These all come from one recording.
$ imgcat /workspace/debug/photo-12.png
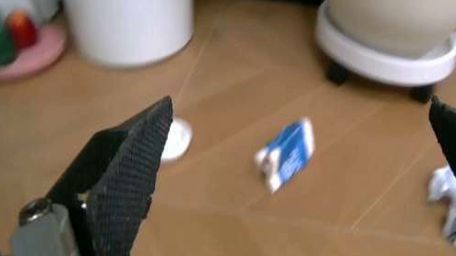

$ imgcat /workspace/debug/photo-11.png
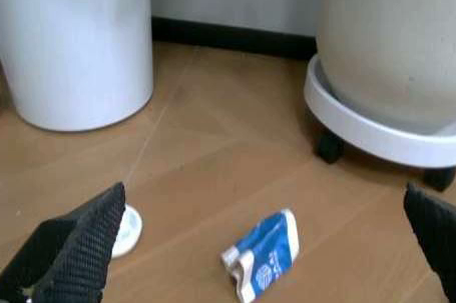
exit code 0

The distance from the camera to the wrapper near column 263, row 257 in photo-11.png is 48 cm.
